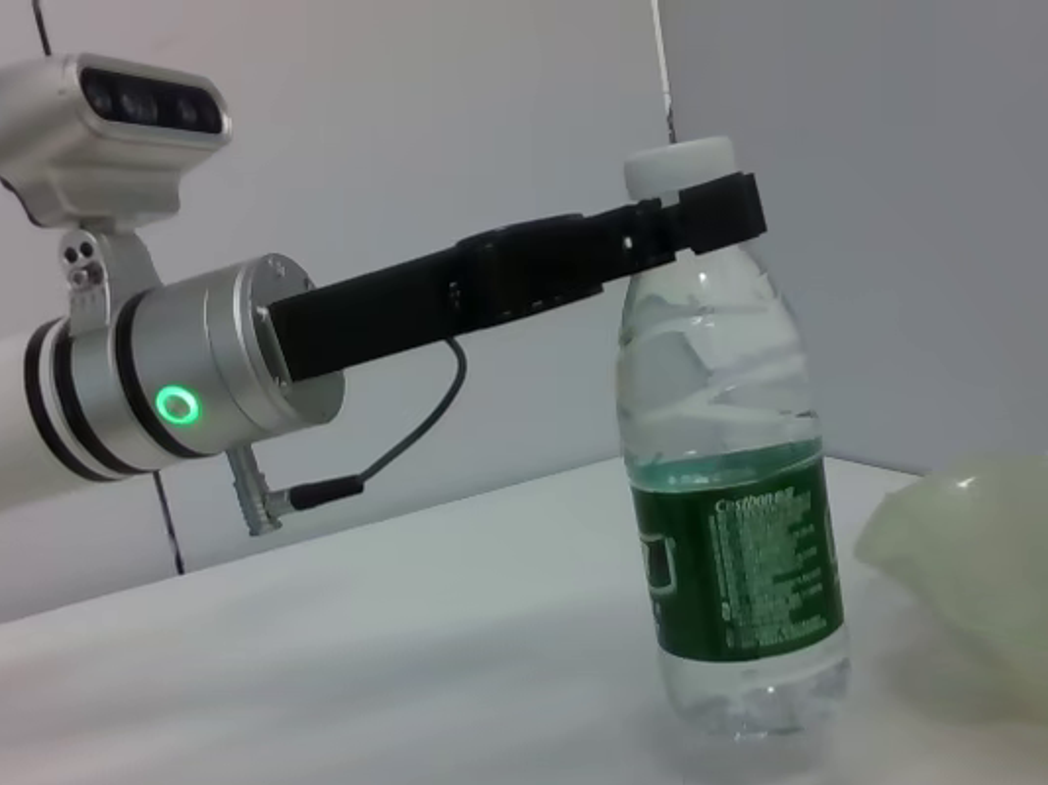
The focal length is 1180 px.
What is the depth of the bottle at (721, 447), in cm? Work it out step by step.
Real size ≈ 15.0 cm
Opposite edges: (689, 253), (769, 735)
Apparent size = √((769 − 689)² + (735 − 253)²) = 489 px
Distance = focal length × real size / apparent size = 1180 × 15.0 / 489 = 36.2 cm
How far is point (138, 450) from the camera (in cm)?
38.6
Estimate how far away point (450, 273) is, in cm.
34.9
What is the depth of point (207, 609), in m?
0.69
